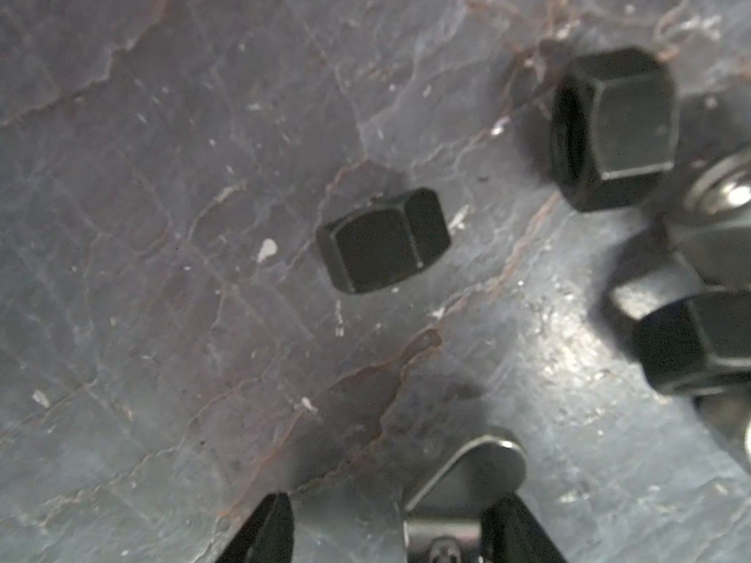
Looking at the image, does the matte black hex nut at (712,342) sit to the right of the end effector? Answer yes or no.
Yes.
